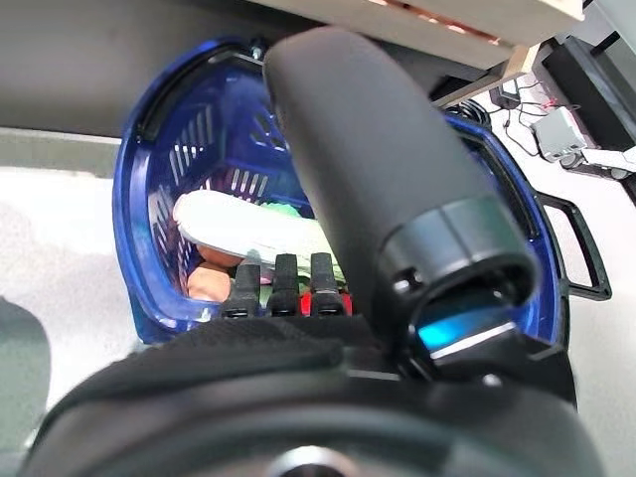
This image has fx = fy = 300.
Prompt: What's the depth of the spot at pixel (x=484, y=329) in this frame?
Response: 57 millimeters

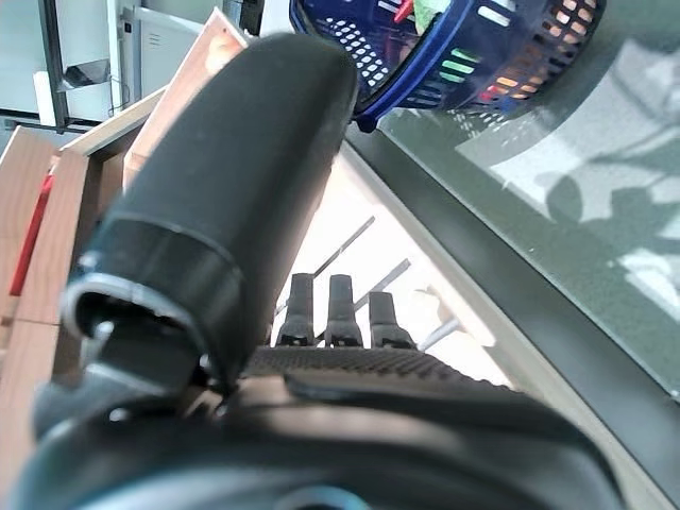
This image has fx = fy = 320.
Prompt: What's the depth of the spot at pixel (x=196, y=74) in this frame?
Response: 628 millimeters

